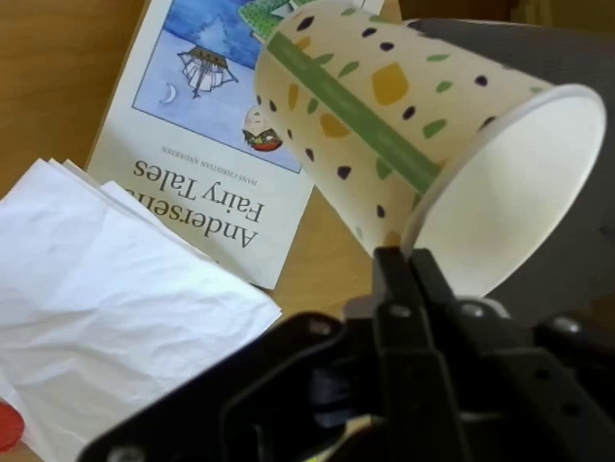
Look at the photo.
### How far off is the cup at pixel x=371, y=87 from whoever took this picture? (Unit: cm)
The camera is 18.1 centimeters from the cup at pixel x=371, y=87.

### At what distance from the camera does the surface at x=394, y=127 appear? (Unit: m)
It's roughly 0.168 meters from the lens.

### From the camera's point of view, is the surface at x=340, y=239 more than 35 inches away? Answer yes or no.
No

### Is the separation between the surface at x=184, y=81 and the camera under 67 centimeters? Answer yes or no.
Yes

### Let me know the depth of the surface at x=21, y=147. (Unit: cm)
About 31.2 centimeters.

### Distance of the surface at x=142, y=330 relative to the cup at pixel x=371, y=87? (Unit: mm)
I get 226 millimeters.

